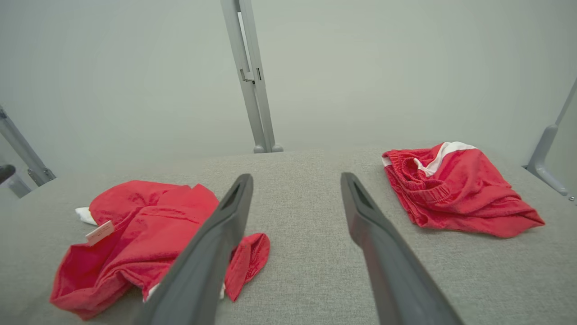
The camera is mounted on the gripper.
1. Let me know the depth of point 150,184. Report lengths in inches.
~13.1 in
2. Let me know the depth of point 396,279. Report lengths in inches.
~2.4 in
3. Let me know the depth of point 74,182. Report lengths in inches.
~19.4 in
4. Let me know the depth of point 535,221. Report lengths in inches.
~9.4 in
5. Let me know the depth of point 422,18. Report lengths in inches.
~21.9 in
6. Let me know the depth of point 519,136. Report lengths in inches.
~27.0 in
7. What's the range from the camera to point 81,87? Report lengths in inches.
~29.1 in
